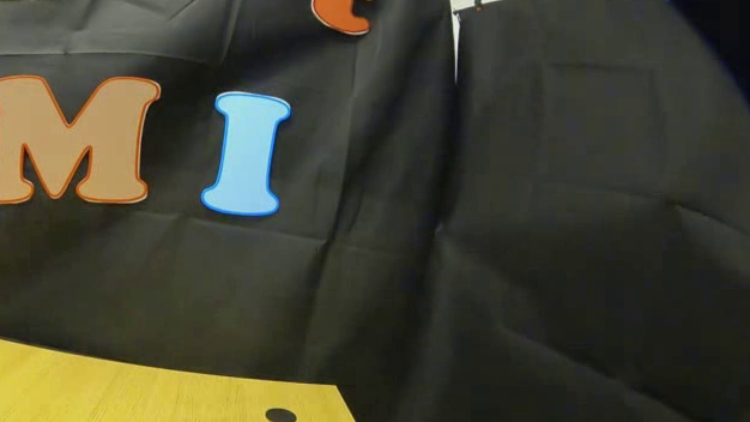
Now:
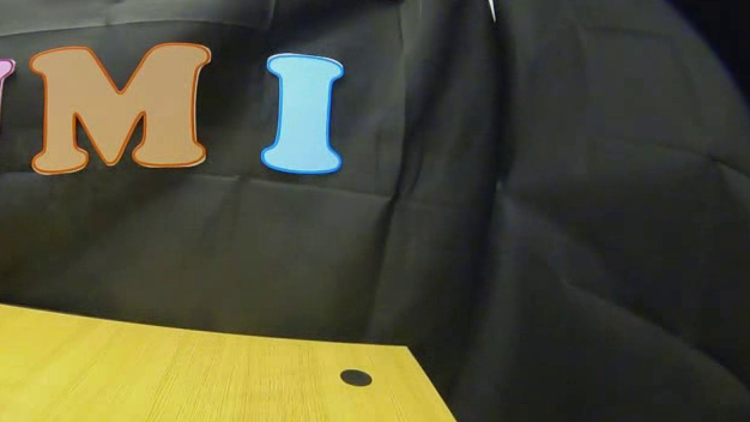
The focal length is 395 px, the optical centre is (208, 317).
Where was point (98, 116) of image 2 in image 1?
[46, 149]
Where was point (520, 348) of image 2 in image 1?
[450, 386]
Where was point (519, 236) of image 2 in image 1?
[454, 278]
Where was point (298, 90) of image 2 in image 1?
[243, 131]
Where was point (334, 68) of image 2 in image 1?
[281, 109]
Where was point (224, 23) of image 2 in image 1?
[178, 58]
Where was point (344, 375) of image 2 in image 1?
[269, 414]
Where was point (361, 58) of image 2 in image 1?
[309, 98]
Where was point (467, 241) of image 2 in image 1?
[402, 282]
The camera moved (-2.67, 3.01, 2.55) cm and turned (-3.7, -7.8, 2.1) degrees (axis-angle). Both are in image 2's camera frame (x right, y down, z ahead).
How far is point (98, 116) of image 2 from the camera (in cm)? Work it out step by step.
Match in image 1: (46, 149)
Lens distortion: too large to triangulate
Estimated depth ≈ 68.1 cm
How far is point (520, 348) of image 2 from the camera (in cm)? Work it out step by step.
Match in image 1: (450, 386)
Lens distortion: too large to triangulate
Estimated depth ≈ 63.8 cm
